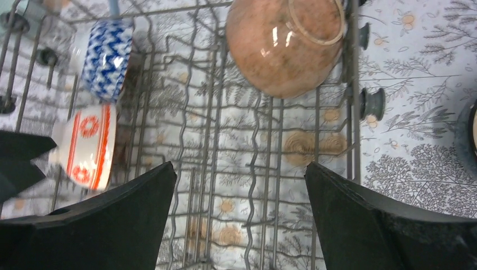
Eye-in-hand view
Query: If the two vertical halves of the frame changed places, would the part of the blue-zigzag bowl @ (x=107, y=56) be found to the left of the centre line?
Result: No.
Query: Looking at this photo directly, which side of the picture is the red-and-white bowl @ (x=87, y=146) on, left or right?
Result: Left.
